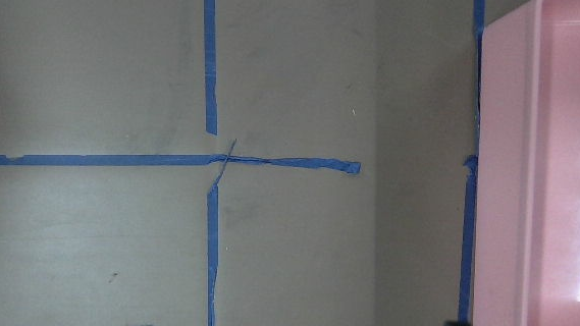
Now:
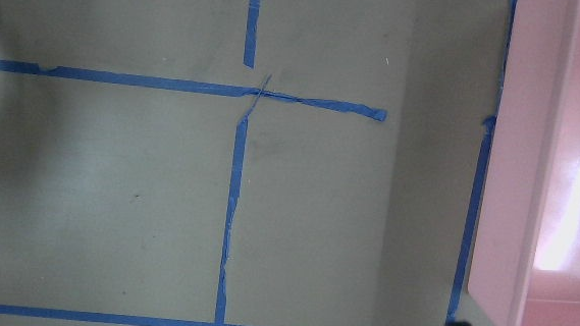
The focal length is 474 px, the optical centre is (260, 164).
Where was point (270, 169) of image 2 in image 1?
[247, 234]
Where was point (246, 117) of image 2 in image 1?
[215, 184]
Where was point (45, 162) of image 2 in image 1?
[22, 250]
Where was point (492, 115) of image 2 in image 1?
[473, 155]
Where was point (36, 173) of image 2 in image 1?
[14, 262]
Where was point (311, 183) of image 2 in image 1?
[291, 245]
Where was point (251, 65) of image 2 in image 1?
[214, 132]
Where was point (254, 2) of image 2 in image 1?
[210, 70]
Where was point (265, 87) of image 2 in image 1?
[231, 152]
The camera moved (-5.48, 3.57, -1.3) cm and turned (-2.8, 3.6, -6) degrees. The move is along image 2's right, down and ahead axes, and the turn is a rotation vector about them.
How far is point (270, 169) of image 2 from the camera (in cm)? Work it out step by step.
Same point in image 1: (247, 234)
Lens distortion: small
With the camera's turn undone = (247, 234) rotated by (2.8, -3.6, 6) degrees = (211, 207)
Disparity in x = 211 - 270 = -59 px
Pixels from centre = 211 - 260 = -49 px
Depth = (focal length * move right - pixels from centre * move ahead) / disparity = (474 * (-5.48) - (-49) * (-1.3)) / (-59) = (-2597.52 - 63.7) / (-59) = -2661.22 / (-59) = 45.1 cm
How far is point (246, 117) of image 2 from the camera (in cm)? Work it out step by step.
Same point in image 1: (215, 184)
Lens distortion: small
With the camera's turn undone = (215, 184) rotated by (2.8, -3.6, 6) degrees = (184, 155)
Disparity in x = 184 - 246 = -62 px
Pixels from centre = 184 - 260 = -76 px
Depth = (focal length * move right - pixels from centre * move ahead) / disparity = (474 * (-5.48) - (-76) * (-1.3)) / (-62) = (-2597.52 - 98.8) / (-62) = -2696.32 / (-62) = 43.5 cm
